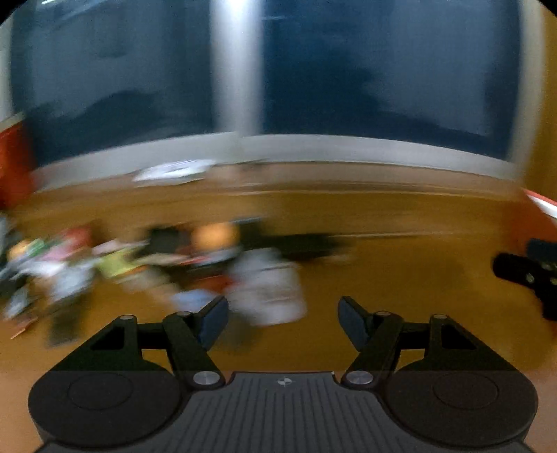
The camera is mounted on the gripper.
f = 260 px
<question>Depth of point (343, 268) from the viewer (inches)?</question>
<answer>14.1</answer>
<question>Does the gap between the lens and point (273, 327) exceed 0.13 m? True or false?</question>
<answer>True.</answer>
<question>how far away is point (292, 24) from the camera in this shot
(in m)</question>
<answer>0.312</answer>
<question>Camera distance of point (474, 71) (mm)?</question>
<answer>342</answer>
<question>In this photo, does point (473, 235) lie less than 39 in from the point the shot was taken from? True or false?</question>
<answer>True.</answer>
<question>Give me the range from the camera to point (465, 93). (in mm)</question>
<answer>373</answer>
